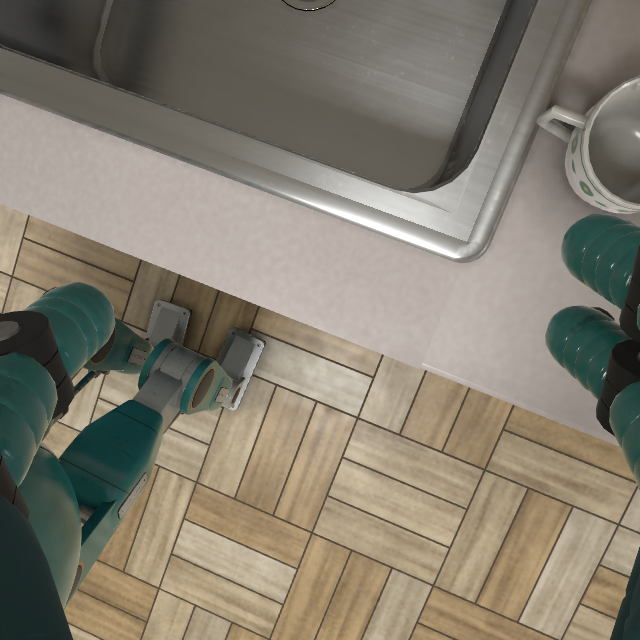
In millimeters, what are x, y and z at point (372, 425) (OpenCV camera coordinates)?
(130, 261, 1326)

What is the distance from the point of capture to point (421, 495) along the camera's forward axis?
1.326 meters

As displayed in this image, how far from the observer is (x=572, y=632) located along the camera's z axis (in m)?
1.306

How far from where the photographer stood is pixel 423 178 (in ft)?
1.943

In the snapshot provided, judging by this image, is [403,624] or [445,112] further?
[403,624]

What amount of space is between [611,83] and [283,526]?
125.9cm

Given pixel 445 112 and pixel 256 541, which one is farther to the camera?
pixel 256 541

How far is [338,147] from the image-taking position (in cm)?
60.2

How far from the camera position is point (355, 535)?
1363 mm

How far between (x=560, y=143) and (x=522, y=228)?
6.9 centimetres

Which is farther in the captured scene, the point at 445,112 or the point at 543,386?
the point at 445,112

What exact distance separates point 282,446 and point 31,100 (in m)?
1.048

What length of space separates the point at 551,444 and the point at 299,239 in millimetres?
1058

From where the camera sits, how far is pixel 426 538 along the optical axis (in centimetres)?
133.8

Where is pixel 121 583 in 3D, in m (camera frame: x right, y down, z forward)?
(-0.549, 0.728, 1.479)

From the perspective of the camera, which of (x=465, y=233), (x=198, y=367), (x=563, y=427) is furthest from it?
(x=563, y=427)

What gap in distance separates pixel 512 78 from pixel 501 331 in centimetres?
19.5

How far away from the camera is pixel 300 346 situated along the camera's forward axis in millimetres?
1332

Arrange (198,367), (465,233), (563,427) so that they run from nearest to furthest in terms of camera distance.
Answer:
(465,233), (198,367), (563,427)

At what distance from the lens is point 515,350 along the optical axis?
1.418 feet

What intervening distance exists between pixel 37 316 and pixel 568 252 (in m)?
0.114

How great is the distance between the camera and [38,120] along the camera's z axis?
472 millimetres

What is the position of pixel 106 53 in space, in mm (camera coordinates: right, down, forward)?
(-252, -314, 631)
